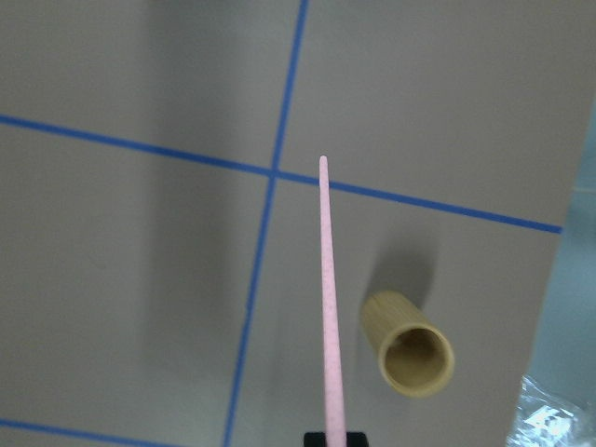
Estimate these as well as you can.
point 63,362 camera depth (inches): 21.5
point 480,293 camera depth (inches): 22.1
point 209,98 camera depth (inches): 20.3
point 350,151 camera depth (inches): 20.9
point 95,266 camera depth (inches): 21.1
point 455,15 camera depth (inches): 20.3
